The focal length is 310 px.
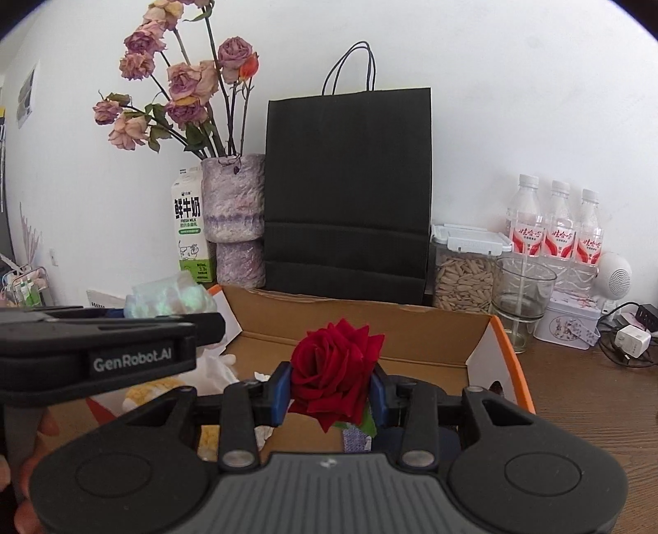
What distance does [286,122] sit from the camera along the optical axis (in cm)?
40.7

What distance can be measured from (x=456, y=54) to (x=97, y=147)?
3.374 ft

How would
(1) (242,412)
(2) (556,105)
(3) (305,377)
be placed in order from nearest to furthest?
(1) (242,412) → (3) (305,377) → (2) (556,105)

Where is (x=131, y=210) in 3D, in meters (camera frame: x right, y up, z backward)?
(-0.572, 0.249, -0.721)

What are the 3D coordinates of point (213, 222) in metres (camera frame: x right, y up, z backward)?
(-0.200, 0.127, -0.486)

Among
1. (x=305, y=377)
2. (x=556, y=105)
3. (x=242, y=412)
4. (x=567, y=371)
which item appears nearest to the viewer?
(x=242, y=412)

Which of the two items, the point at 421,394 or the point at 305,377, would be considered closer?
the point at 421,394

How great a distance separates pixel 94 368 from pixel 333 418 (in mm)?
97

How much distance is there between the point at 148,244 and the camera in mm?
741

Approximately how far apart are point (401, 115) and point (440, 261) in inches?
8.16

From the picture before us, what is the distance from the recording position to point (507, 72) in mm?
341

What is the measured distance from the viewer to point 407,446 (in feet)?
0.199

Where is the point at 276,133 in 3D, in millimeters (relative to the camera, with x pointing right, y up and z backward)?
(-83, 250, -417)

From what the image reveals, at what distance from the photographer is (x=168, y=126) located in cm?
44.7

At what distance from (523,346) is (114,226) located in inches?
42.14

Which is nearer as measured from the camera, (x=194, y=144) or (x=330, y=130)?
(x=330, y=130)

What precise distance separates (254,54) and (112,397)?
1.333ft

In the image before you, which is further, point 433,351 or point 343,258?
point 343,258

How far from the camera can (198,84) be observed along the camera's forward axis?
0.328 meters

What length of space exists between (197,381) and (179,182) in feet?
1.472

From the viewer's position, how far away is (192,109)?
35.3cm

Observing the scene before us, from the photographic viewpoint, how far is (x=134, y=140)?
39.4 cm

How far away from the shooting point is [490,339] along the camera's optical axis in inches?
10.81
